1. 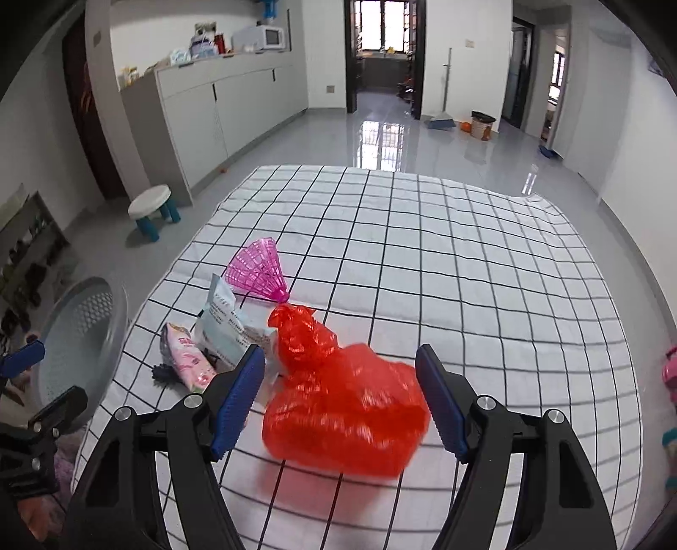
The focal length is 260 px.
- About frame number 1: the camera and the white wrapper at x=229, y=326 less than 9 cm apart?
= No.
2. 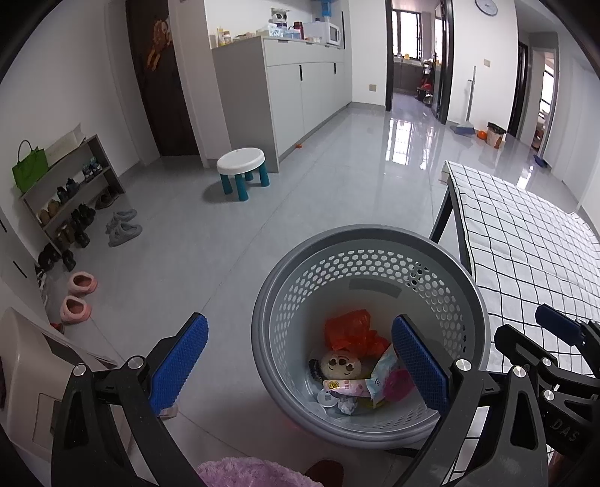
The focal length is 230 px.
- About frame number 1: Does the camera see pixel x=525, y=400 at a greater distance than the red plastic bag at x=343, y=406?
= Yes.
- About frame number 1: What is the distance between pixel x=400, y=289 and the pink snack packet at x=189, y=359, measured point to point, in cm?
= 22
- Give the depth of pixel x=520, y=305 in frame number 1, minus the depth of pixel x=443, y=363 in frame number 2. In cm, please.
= 19
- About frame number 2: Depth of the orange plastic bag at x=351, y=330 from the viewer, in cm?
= 37
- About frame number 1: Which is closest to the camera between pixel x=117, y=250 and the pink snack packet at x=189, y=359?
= pink snack packet at x=189, y=359
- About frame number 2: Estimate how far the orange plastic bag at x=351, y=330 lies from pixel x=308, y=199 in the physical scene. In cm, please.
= 87
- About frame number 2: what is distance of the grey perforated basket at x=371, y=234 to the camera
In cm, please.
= 30
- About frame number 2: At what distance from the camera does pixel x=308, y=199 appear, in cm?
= 114
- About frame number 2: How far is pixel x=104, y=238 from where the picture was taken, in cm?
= 109
